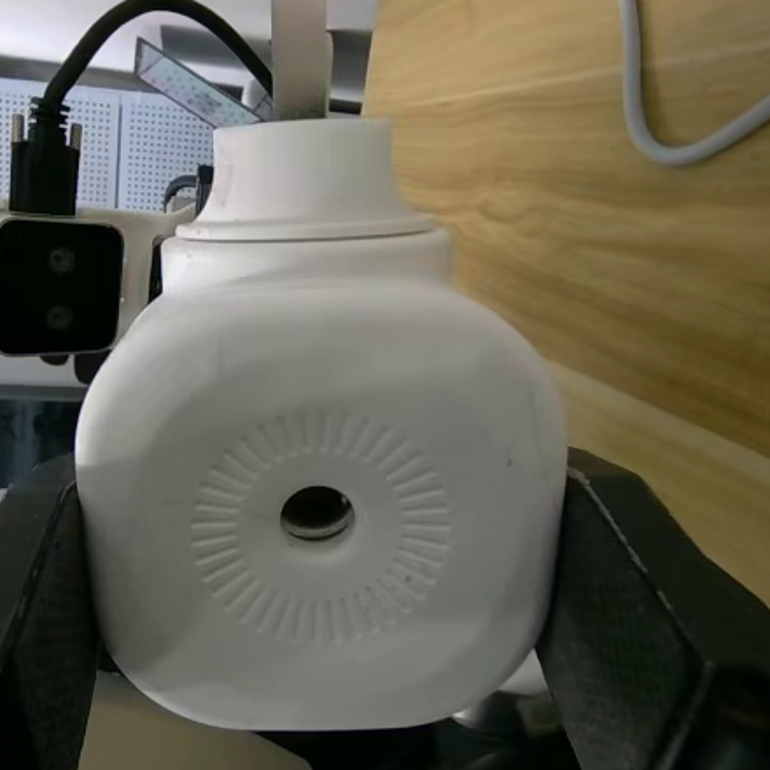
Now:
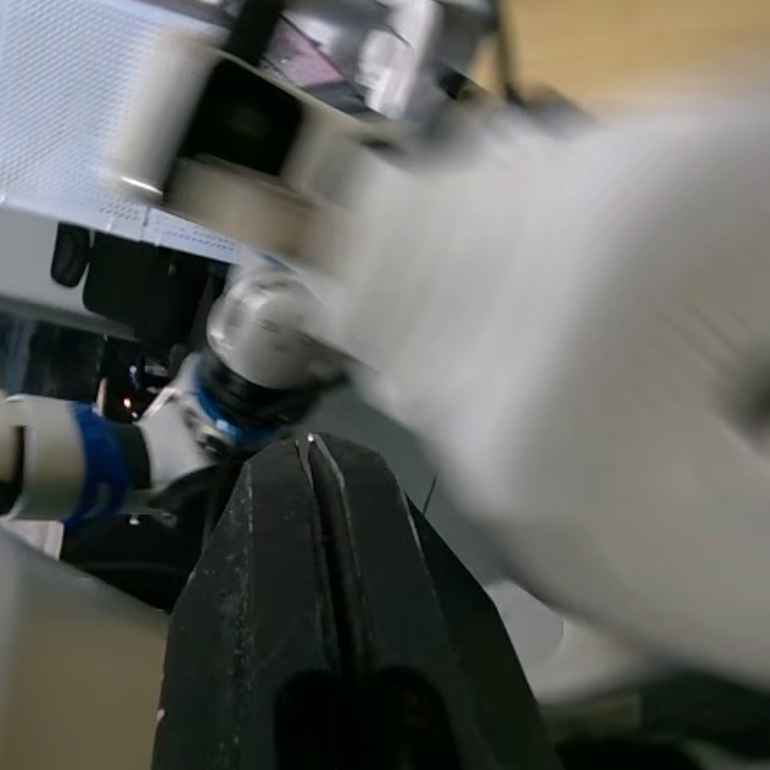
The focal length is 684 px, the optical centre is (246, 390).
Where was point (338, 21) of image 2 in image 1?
[247, 71]
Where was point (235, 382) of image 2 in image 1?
hidden
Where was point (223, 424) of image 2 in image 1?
hidden
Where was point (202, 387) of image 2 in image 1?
hidden
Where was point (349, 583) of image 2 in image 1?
on the gripper
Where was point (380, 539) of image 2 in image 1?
on the gripper
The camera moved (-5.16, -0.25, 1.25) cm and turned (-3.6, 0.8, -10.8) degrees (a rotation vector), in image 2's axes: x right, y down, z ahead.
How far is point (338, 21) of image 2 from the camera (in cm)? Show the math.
Same point in image 1: (247, 71)
Lens distortion: small
With the camera's turn undone = (247, 71) rotated by (3.6, -0.8, 10.8) degrees = (303, 23)
Shift in x = 303 - 338 = -35 px
Pixels from centre = 303 - 246 = 57 px
Depth = (focal length × move right - pixels from centre × move ahead) / shift = (684 × (-5.16) - 57 × 1.25) / (-35) = (-3529.44 - 71.25) / (-35) = -3600.69 / (-35) = 102.9 cm
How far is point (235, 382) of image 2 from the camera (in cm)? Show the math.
Same point in image 1: hidden, so can't triangulate
Depth by eye ≈ 34.8 cm
